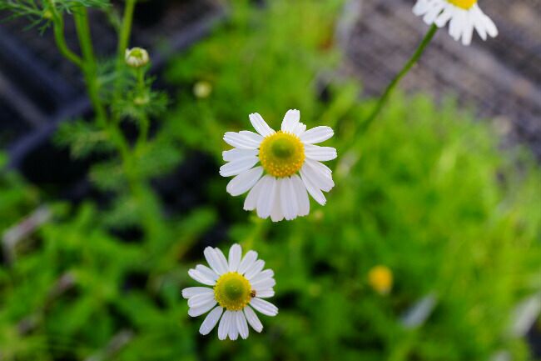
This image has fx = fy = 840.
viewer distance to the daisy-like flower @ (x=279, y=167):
0.157 m.
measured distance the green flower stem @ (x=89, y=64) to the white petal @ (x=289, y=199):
0.063 m.
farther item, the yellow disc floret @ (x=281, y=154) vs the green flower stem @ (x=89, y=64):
The green flower stem.
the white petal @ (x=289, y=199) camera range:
0.156 m.
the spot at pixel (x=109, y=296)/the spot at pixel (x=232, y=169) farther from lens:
The spot at pixel (x=109, y=296).
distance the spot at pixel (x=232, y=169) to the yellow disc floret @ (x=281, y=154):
0.010 m.
